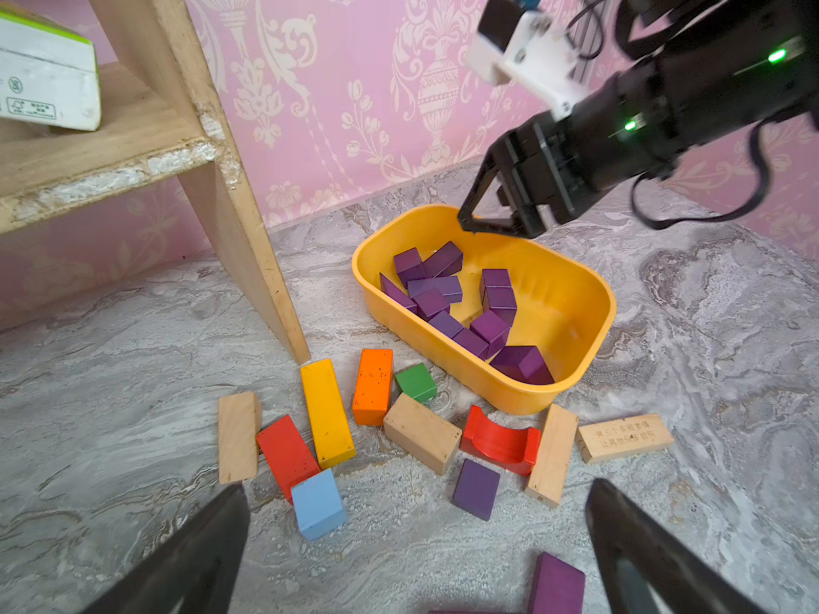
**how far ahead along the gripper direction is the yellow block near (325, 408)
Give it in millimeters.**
168mm.

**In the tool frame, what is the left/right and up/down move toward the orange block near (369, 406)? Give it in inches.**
Left 1.6in, down 4.6in.

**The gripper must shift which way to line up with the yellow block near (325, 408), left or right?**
Left.

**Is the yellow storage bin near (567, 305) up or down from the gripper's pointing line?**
Down.

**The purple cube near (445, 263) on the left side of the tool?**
Nope.

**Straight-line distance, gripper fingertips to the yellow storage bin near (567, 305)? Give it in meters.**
0.326m.

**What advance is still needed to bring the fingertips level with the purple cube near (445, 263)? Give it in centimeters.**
33.1cm.

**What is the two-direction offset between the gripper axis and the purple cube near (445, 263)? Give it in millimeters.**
Right 31mm, down 63mm.

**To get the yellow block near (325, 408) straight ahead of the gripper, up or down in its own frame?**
Down.

